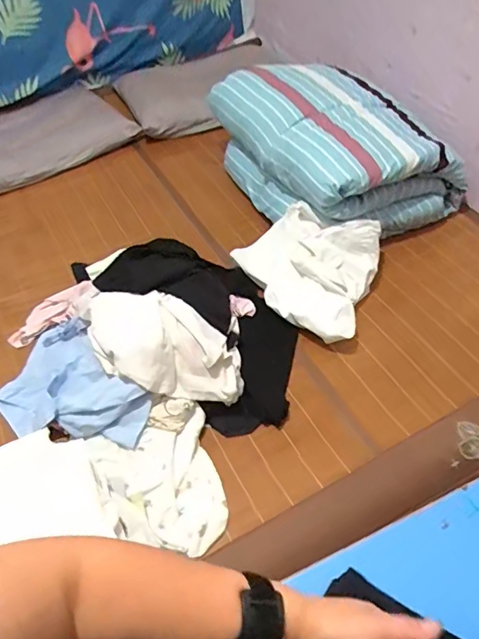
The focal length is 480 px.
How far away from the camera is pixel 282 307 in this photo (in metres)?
1.175

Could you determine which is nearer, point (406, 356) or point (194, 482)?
point (194, 482)

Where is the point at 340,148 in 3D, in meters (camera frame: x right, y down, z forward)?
(0.244, -0.413, 1.166)

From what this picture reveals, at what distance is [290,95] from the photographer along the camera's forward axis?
139.1 cm

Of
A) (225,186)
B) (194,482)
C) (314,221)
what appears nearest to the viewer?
(194,482)

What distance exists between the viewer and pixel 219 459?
3.147 ft

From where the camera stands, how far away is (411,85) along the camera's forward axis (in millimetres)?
1509

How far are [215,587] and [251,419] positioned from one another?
668mm

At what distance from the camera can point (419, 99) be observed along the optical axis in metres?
1.476

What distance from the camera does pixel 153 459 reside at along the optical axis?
918 millimetres

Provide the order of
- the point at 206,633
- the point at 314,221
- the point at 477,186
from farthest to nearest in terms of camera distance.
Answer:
the point at 477,186, the point at 314,221, the point at 206,633

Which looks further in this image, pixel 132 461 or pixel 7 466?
pixel 132 461

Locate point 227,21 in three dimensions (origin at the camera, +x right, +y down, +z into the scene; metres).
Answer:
(-0.049, -1.273, 2.058)

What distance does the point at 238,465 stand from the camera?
95.7cm

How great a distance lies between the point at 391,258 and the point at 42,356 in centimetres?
94.2

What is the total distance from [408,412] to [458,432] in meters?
0.104

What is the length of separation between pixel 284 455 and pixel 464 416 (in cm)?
39.1

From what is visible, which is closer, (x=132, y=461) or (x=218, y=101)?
(x=132, y=461)

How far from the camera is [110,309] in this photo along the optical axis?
39.43 inches

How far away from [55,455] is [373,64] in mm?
1622

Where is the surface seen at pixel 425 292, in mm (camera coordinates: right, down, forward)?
(482, -70, 1242)

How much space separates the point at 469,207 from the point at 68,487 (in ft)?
4.408

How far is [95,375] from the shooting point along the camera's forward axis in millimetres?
974
